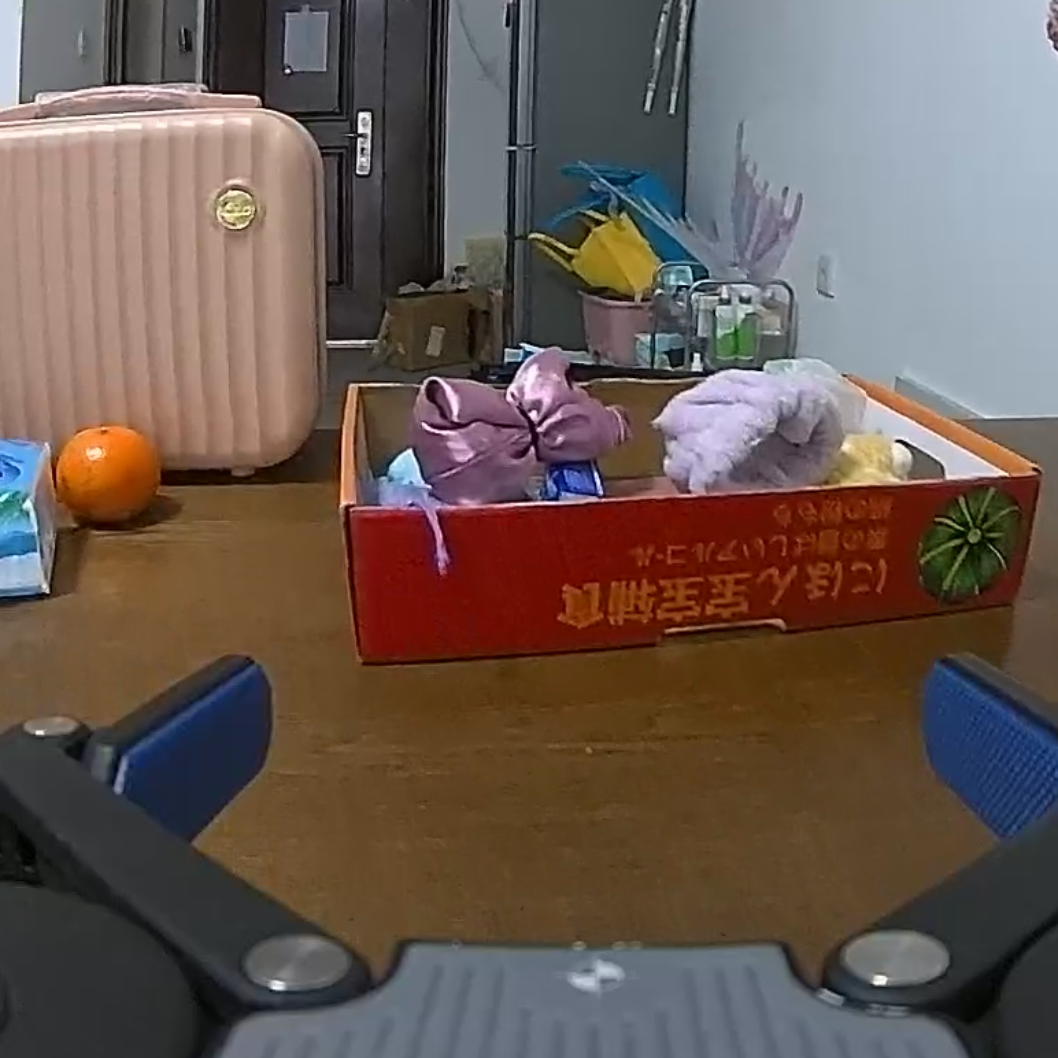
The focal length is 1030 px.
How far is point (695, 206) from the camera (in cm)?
317.1
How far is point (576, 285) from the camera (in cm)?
317.8
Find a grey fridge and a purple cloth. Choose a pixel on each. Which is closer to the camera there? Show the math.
Grey fridge: pixel (579, 55), depth ≈ 310.6 cm
Purple cloth: pixel (487, 444), depth ≈ 47.4 cm
Compare the depths: 47.4 < 310.6
Answer: purple cloth
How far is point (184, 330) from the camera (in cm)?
60.4
